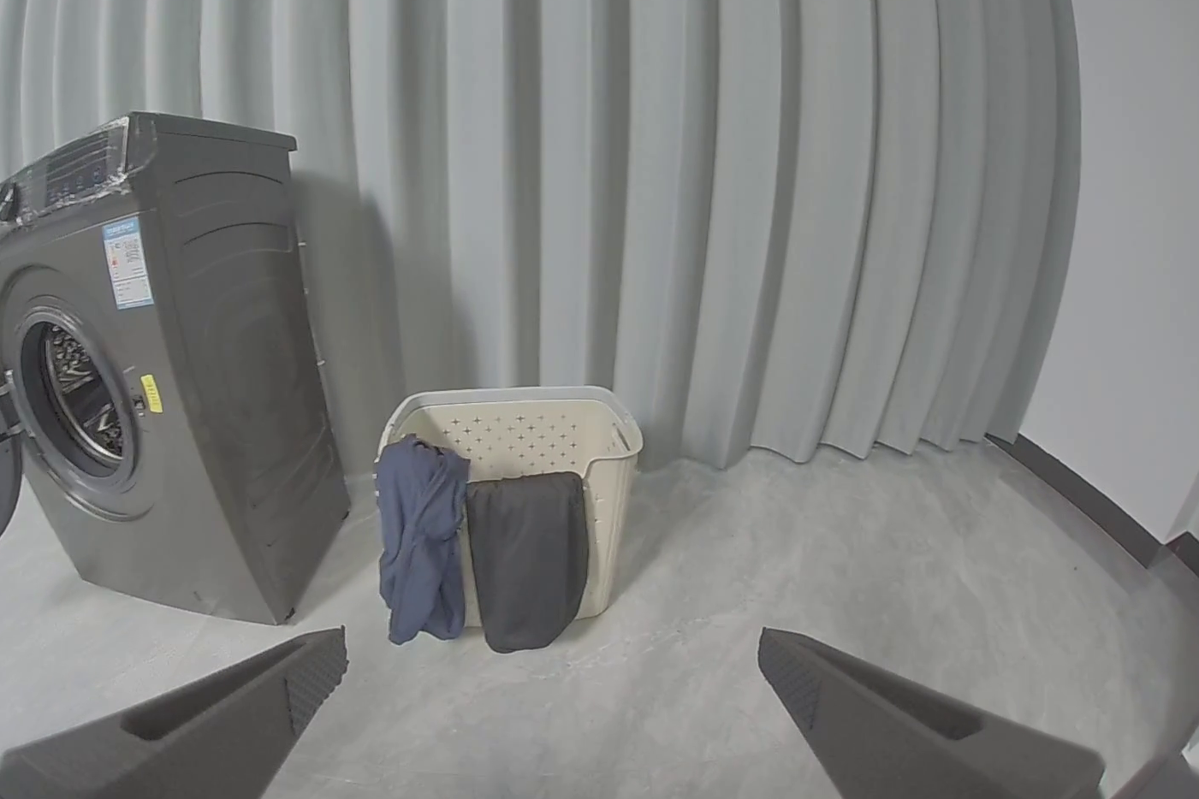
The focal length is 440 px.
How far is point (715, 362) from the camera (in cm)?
107.2
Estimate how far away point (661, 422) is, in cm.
111.6
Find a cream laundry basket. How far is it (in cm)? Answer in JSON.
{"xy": [575, 441], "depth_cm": 85.0}
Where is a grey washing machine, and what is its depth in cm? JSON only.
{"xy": [214, 441], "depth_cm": 55.1}
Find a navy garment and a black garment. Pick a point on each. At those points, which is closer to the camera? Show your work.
Navy garment: pixel (422, 540), depth ~ 53.6 cm
Black garment: pixel (526, 556), depth ~ 59.1 cm
Comparison: 53.6 < 59.1
Answer: navy garment
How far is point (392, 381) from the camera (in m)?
1.074
